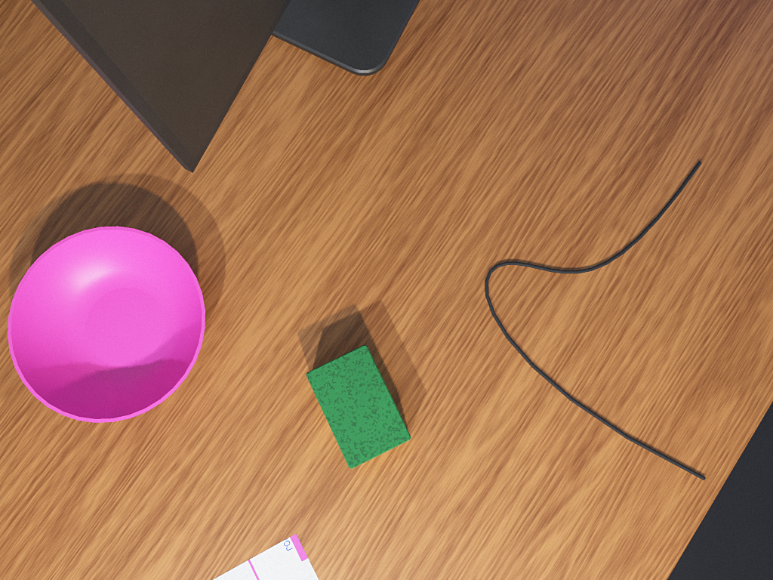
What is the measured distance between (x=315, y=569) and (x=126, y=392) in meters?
0.235

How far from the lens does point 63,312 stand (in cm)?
60.4

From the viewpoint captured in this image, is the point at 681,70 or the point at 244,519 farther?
the point at 681,70

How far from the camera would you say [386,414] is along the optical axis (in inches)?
22.25

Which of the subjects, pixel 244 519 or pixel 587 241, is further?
pixel 587 241

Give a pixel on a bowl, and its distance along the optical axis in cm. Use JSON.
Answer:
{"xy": [106, 324], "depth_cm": 61.0}

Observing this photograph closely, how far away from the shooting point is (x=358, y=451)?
56.0 cm

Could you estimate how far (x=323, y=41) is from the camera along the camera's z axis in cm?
64.7

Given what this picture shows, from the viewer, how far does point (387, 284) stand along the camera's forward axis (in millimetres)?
621

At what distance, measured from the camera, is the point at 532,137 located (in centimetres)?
64.3

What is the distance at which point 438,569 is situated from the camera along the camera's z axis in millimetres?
582

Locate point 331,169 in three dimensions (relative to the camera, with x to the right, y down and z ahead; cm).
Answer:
(-5.5, -11.9, 63.7)

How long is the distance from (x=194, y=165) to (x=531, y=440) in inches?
15.26

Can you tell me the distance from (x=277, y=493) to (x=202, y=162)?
1.069 feet

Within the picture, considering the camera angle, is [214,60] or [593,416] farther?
[593,416]

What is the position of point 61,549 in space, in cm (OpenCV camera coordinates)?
(-29.4, 23.4, 58.3)

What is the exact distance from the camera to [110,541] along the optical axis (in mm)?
584

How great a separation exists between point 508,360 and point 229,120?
362 mm
